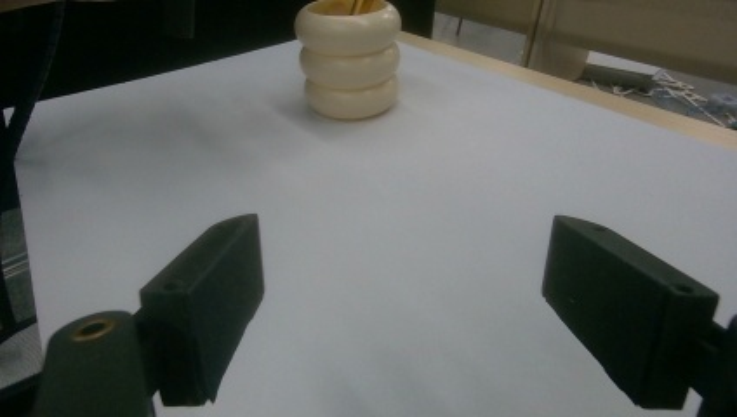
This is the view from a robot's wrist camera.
The surface at (x=557, y=139) lies at roughly 359 mm from the camera.
The camera sees the holder at (x=348, y=59) at a depth of 356 mm.
Measured from the camera, the surface at (x=39, y=129) is 405 mm away.
A string stretched from the holder at (x=348, y=59) to the surface at (x=126, y=99) would measure 291 mm.
Between the surface at (x=339, y=32) and the surface at (x=126, y=99), the one that comes first in depth is the surface at (x=339, y=32).
